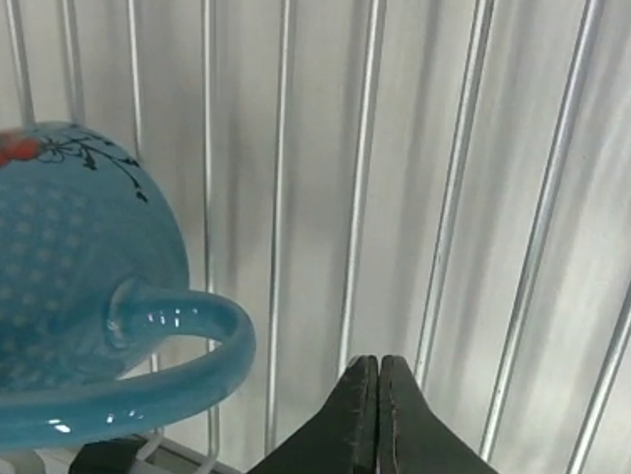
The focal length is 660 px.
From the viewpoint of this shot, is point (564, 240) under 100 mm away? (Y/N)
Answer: N
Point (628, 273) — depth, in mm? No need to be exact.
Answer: Maybe 184 mm.
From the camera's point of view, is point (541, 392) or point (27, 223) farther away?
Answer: I think point (541, 392).
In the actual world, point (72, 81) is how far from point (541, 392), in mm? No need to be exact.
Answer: Roughly 205 mm.
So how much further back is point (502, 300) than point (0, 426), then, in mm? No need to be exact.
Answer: About 70 mm.
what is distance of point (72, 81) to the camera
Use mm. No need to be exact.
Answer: Estimated at 259 mm.
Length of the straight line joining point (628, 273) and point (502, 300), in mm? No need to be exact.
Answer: Looks like 39 mm.
